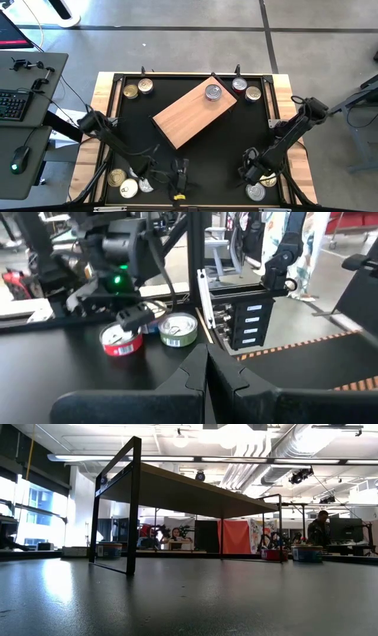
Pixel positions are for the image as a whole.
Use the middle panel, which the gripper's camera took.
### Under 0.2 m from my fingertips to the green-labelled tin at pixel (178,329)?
no

